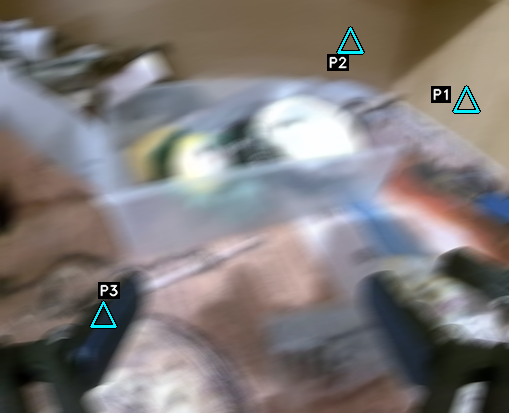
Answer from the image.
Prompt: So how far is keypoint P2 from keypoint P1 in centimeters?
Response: 21.5

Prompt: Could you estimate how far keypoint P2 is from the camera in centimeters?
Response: 38.7

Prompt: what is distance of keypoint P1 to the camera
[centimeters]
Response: 31.6

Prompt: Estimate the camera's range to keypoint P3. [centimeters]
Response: 7.6

